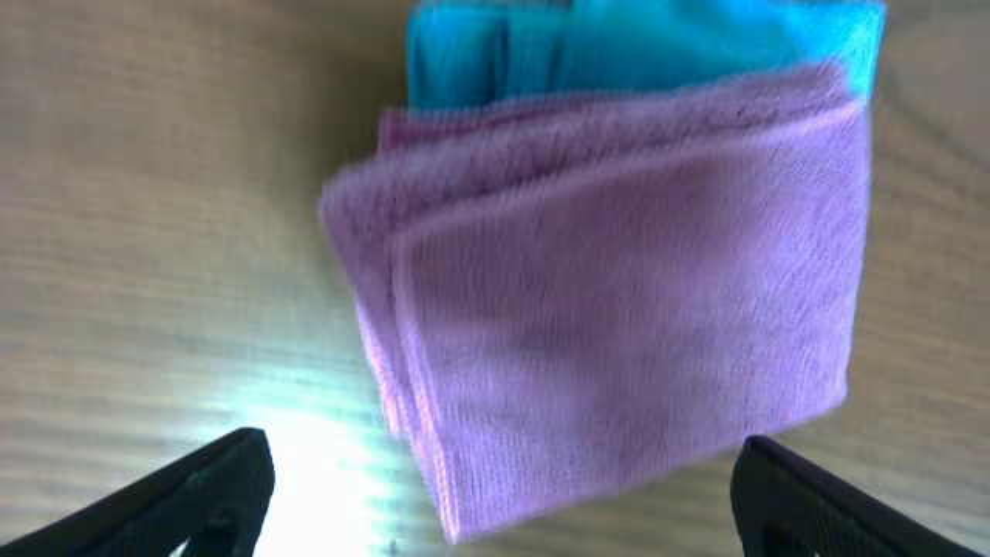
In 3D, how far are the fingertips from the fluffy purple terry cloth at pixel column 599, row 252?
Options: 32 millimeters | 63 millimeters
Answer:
63 millimeters
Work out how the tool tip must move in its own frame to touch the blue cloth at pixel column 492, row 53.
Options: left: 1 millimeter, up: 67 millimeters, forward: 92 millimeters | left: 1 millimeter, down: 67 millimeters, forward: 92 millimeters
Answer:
left: 1 millimeter, up: 67 millimeters, forward: 92 millimeters
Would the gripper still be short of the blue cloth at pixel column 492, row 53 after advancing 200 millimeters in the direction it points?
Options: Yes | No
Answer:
No
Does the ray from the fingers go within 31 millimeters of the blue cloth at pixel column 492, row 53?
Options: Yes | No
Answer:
No
